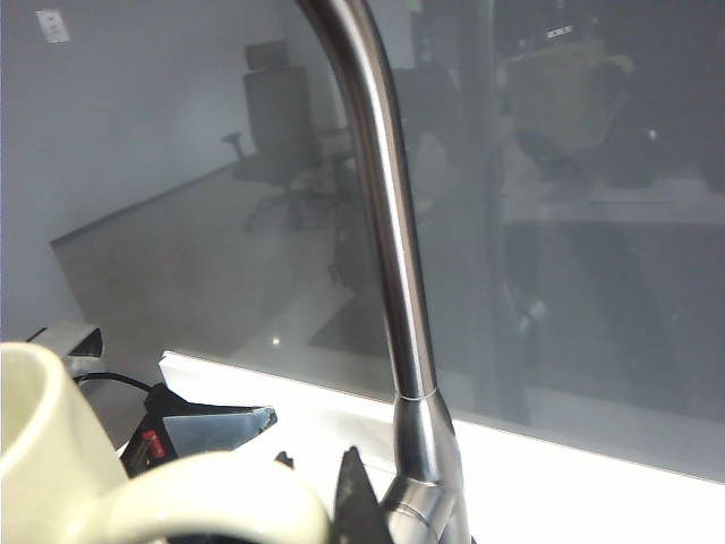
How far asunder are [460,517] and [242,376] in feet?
0.814

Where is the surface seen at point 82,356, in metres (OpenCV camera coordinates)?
(-0.156, 0.047, 0.282)

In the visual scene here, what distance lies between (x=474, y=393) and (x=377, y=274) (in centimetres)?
15.3

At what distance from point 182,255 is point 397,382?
0.855 feet

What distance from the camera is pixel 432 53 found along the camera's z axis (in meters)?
0.279

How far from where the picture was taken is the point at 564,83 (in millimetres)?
256

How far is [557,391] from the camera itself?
33.7 centimetres

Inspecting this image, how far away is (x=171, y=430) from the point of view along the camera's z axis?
31.7 centimetres

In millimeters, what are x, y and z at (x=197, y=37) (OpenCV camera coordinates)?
(-115, -157, 349)

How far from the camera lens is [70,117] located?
453 mm

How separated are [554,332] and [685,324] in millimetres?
69

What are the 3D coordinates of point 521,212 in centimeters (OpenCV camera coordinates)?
(8.7, -3.3, 29.5)

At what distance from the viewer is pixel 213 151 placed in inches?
15.29

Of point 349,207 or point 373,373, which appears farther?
point 373,373

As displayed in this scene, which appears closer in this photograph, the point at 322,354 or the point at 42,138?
the point at 322,354

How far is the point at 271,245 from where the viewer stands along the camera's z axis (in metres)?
0.402

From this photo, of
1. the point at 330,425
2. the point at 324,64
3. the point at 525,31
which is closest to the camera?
the point at 525,31

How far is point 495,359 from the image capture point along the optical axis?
0.350m

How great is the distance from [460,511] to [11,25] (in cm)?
52.7

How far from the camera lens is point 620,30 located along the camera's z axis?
0.771 ft

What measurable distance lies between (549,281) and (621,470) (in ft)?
0.429

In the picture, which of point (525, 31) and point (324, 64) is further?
point (324, 64)

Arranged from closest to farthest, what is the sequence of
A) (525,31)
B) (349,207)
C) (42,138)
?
(525,31), (349,207), (42,138)
